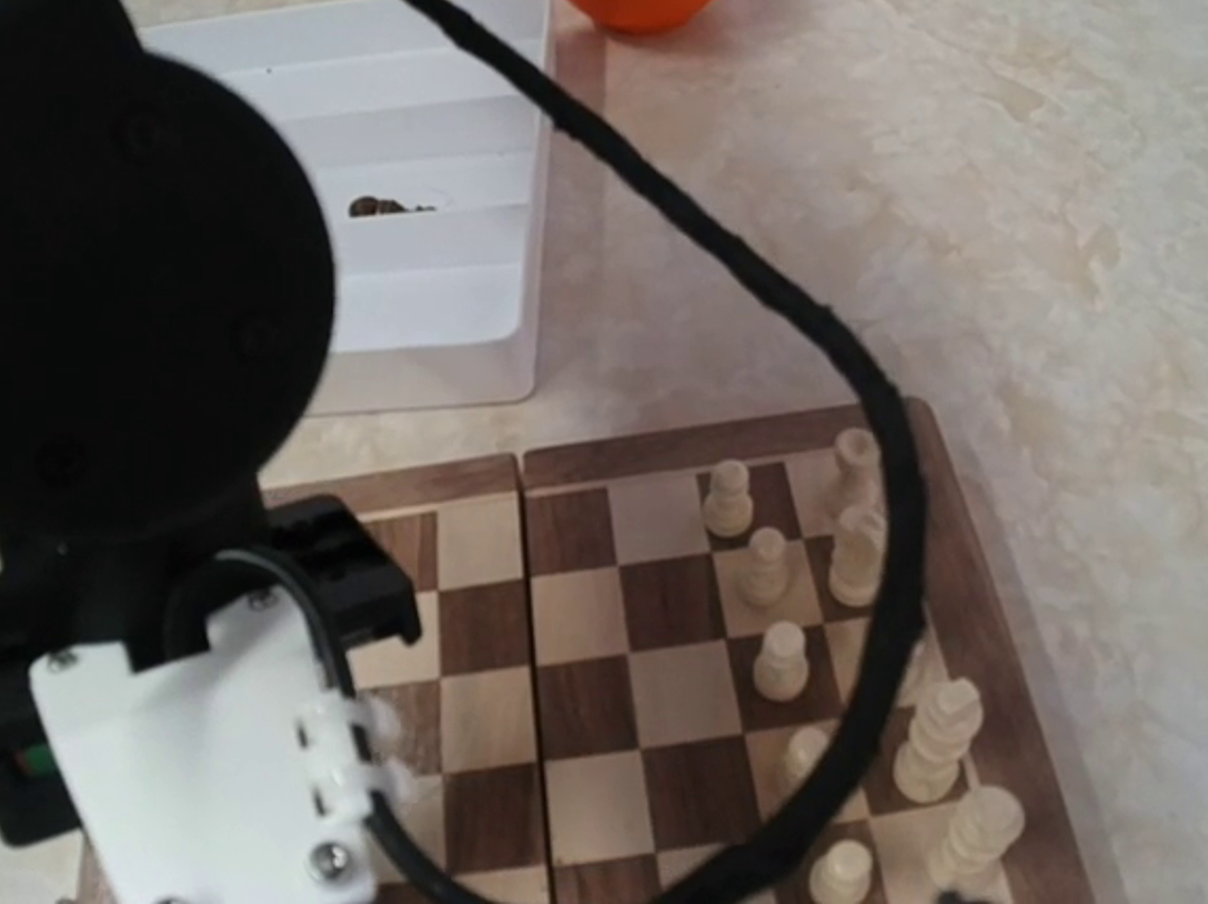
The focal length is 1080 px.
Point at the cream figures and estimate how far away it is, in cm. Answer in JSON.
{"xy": [781, 662], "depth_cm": 28.9}
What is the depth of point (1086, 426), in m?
0.388
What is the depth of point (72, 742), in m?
0.160
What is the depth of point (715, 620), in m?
0.323
